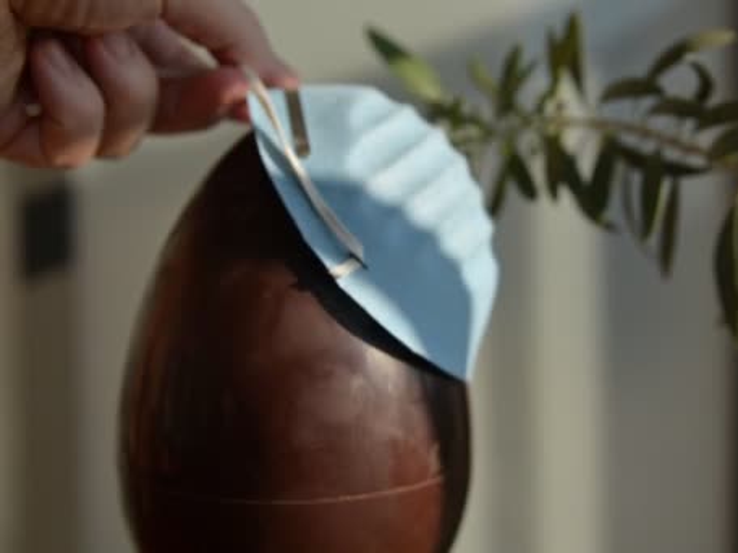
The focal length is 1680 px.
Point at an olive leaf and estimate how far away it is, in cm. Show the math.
Pixel: (669, 228)
Edge pixels: (664, 275), (674, 180)
Size in the image = √((674 − 664)² + (275 − 180)²) = 96 px
Physical size ≈ 4.3 cm
Distance = focal length × physical size / size in the image = 1680 × 4.3 / 96 = 75.2 cm
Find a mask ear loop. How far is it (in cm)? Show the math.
Pixel: (309, 185)
Edge pixels: (246, 68), (356, 269)
Size in the image = √((356 − 246)² + (269 − 68)²) = 229 px
Physical size ≈ 7.9 cm
Distance = focal length × physical size / size in the image = 1680 × 7.9 / 229 = 58.0 cm
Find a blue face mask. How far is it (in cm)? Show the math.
Pixel: (385, 215)
Edge pixels: (282, 92), (479, 341)
Size in the image = √((479 − 282)² + (341 − 92)²) = 318 px
Physical size ≈ 11.4 cm
Distance = focal length × physical size / size in the image = 1680 × 11.4 / 318 = 60.2 cm
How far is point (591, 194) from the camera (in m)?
0.754
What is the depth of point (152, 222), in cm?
75.4
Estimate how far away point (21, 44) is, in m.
0.584
